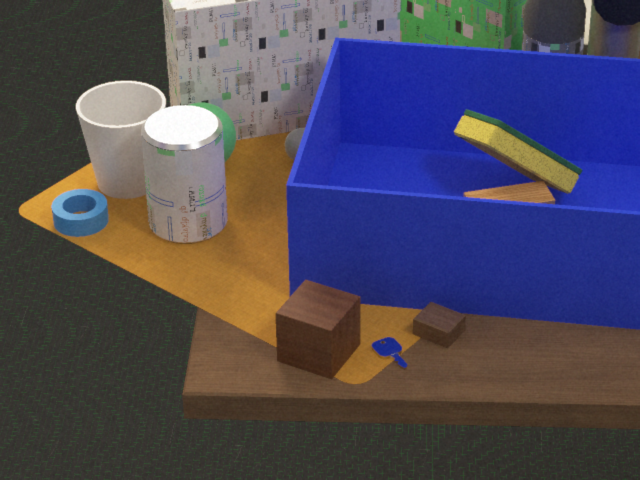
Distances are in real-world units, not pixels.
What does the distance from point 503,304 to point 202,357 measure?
266 millimetres

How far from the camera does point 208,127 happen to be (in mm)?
1609

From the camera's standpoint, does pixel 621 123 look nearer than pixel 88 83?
Yes

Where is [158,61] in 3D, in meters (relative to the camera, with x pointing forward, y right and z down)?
(3.673, -0.334, -0.369)

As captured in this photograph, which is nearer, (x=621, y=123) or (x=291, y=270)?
(x=291, y=270)

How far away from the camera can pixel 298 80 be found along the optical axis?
1775 mm

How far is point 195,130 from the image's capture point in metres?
1.605

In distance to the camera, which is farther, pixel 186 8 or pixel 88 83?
pixel 88 83

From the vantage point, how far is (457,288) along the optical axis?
154.5 centimetres

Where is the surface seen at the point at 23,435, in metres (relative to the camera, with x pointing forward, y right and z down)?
(2.739, -0.457, 0.301)

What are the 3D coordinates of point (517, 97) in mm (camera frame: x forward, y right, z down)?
(1720, 191, -138)

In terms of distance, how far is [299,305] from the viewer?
1487 mm

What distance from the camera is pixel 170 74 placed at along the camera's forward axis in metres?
1.786

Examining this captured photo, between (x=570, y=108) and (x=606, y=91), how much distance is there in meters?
0.039

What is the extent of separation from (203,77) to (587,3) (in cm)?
49.4

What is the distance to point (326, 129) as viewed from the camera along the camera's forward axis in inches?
66.22

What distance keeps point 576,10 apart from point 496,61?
0.300ft

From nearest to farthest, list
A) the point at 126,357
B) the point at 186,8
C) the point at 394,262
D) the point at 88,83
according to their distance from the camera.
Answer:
the point at 394,262 < the point at 186,8 < the point at 126,357 < the point at 88,83

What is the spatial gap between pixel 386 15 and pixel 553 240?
1.208ft

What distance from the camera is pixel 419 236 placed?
1520 millimetres

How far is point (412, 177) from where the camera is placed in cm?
173.1

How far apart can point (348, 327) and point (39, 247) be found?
173.3cm

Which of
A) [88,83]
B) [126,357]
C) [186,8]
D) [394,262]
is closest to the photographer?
[394,262]
